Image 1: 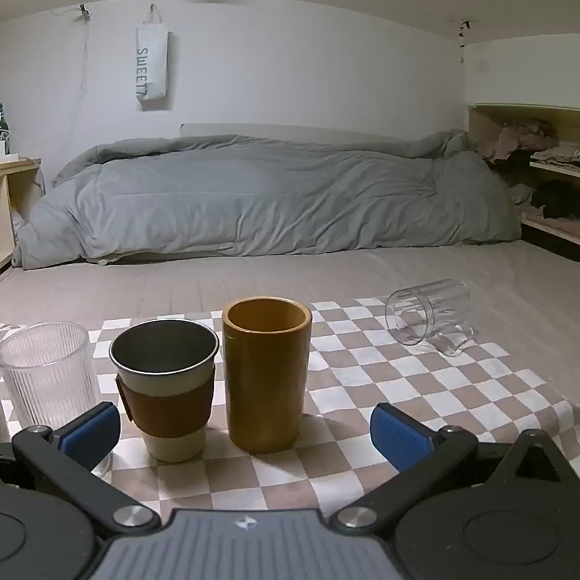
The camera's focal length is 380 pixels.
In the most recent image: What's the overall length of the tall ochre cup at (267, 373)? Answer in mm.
135

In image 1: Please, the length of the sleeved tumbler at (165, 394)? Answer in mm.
115

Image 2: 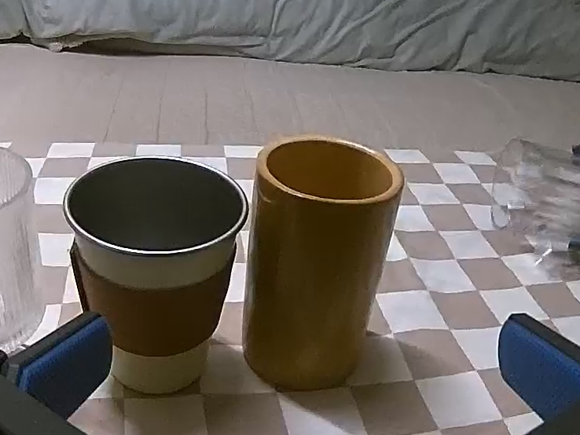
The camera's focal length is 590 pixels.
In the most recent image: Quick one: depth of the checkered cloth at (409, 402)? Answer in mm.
300

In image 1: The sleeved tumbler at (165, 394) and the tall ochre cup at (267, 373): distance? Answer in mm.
77

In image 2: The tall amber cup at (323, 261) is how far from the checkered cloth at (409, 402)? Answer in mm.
103

